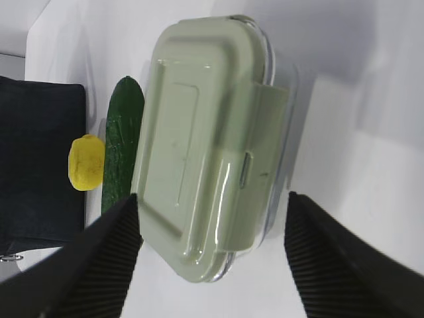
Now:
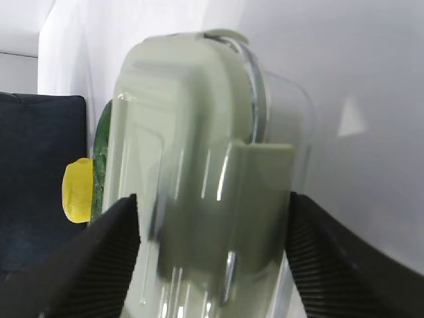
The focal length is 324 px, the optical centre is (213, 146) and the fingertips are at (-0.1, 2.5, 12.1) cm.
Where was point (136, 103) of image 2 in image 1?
[173, 66]
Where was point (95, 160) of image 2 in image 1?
[107, 128]
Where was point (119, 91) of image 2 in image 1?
[157, 58]
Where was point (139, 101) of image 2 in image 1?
[176, 64]
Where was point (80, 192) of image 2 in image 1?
[86, 162]
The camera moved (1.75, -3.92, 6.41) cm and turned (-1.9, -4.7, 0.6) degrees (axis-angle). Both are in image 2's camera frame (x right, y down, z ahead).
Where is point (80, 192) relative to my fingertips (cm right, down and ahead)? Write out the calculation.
Same point in image 1: (86, 162)
Lens distortion: small
Without the rotation = (86, 162) rotated by (1.9, 4.7, -0.6) degrees = (116, 152)
Parallax in y = 152 - 192 = -40 px
Pixels from centre = 152 - 146 = 6 px
Depth = (focal length × move down - pixels from centre × move ahead) / parallax = (324 × (-3.92) - 6 × 6.41) / (-40) = (-1270.08 - 38.46) / (-40) = -1308.54 / (-40) = 32.7 cm
Right of the camera ≈ -13.3 cm
Down from the camera ≈ 4.6 cm
Offset = (right, down, depth) - fingertips = (-13.3, 4.6, 32.7) - (-0.1, 2.5, 12.1) = (-13.2, 2.1, 20.6) cm
Between the fingers? no
